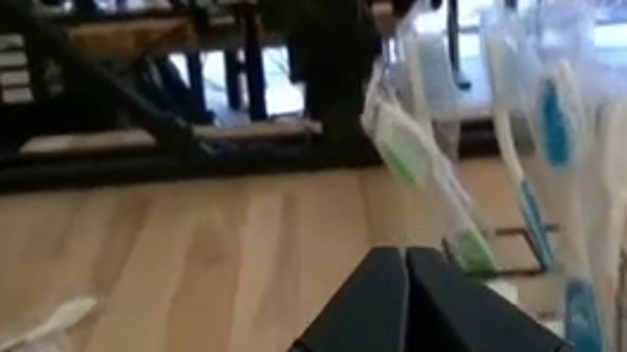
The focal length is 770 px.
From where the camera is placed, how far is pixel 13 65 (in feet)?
6.00

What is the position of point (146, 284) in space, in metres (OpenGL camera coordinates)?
(-0.116, -0.075, -0.545)

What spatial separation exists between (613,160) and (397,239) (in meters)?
0.38

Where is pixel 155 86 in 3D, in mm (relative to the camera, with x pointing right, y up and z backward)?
(-390, 222, -1929)

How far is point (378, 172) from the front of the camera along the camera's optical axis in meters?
0.73

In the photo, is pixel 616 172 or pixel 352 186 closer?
pixel 616 172

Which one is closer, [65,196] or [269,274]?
[269,274]

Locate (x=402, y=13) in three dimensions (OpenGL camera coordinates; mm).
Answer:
(68, 124, -583)

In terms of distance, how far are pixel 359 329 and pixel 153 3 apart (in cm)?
187.4

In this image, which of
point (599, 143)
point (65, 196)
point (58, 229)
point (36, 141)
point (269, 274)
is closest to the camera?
point (599, 143)

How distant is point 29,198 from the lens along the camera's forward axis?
0.73 m

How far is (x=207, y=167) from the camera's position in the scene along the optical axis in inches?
29.14

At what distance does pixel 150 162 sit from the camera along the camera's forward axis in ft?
2.44

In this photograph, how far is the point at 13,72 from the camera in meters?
1.83

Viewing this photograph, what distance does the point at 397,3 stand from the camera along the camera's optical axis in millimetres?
579

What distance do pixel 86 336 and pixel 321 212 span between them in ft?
0.76

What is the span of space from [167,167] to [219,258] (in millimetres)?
191

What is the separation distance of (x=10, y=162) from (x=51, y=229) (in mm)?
162

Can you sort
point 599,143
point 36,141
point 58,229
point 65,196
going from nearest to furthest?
1. point 599,143
2. point 58,229
3. point 65,196
4. point 36,141

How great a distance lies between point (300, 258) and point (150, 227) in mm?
145

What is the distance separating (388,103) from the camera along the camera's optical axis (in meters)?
0.29

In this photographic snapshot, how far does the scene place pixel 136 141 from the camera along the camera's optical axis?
796mm
